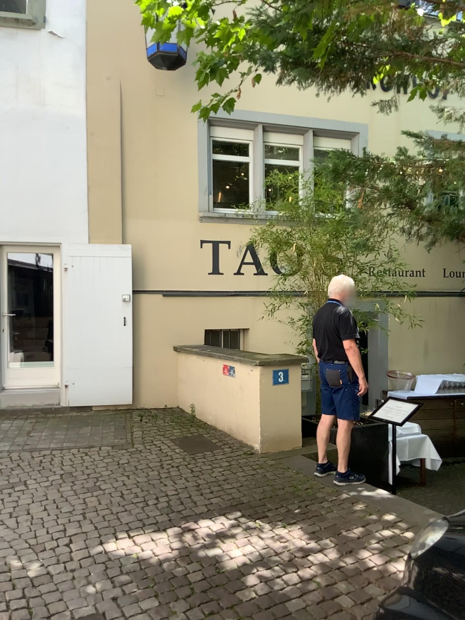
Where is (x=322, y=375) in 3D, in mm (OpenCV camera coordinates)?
(749, 568, 4348)

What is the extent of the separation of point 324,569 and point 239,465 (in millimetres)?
1836

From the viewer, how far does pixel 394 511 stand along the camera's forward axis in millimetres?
3666

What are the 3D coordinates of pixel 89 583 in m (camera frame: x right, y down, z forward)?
(-0.81, 1.55, 2.88)

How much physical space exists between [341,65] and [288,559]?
3.58m

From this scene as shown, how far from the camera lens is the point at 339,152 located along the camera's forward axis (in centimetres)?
311

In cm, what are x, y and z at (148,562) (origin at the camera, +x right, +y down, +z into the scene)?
(-52, 153, 310)

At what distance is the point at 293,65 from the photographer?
4.29 m

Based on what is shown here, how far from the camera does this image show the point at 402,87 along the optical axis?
4.07 meters

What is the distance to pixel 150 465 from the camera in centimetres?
473

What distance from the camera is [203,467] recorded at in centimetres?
467

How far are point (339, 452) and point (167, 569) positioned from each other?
6.06 feet

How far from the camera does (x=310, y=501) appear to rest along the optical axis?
3887 millimetres

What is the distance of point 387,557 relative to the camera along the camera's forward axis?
307 centimetres

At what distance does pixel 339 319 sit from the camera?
4.26m
